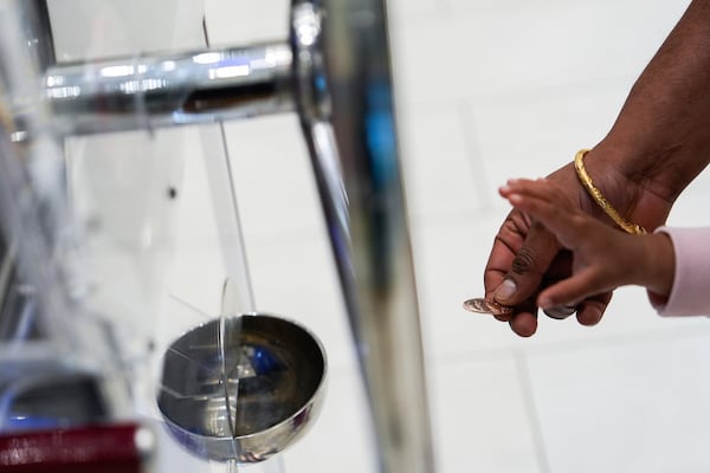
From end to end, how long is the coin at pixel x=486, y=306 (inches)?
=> 1.2 inches
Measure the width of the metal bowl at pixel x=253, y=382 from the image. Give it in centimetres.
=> 9.6 centimetres
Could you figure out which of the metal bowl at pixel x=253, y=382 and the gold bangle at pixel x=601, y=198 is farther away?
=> the gold bangle
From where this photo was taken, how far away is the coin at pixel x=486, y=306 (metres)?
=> 0.854 metres
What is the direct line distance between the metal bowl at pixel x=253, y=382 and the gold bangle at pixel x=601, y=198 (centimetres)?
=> 28.4 centimetres
